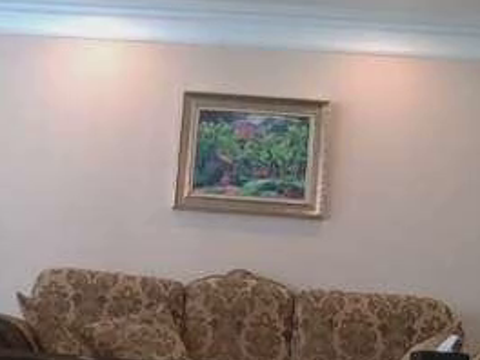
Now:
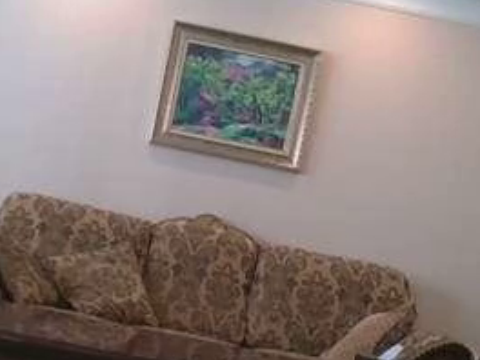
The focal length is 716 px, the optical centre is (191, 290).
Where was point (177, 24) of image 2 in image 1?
[186, 94]
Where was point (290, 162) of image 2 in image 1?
[312, 210]
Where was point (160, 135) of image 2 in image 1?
[183, 199]
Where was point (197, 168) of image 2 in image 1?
[222, 227]
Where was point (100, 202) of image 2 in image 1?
[131, 269]
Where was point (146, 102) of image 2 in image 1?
[165, 171]
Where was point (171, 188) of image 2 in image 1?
[199, 249]
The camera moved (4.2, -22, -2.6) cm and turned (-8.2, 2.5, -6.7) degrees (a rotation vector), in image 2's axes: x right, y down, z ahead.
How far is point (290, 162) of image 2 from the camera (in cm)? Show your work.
Match in image 1: (312, 210)
Lens distortion: small
Without the rotation = (312, 210) rotated by (8.2, -2.5, 6.7) degrees = (297, 118)
Disparity in y = 118 − 162 = -44 px
Pixels from centre = 118 − 290 = -172 px
Depth = (focal length × move down − pixels from centre × move ahead) ÷ disparity = (716 × (-22) − (-172) × (-2.6)) ÷ (-44) = (-15752 − 447.2) ÷ (-44) = -16199.2 ÷ (-44) = 368.2 cm
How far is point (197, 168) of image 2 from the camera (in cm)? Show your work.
Match in image 1: (222, 227)
Lens distortion: small
Without the rotation = (222, 227) rotated by (8.2, -2.5, 6.7) degrees = (204, 124)
Disparity in y = 124 − 168 = -44 px
Pixels from centre = 124 − 290 = -166 px
Depth = (focal length × move down − pixels from centre × move ahead) ÷ disparity = (716 × (-22) − (-166) × (-2.6)) ÷ (-44) = (-15752 − 431.6) ÷ (-44) = -16183.6 ÷ (-44) = 367.8 cm
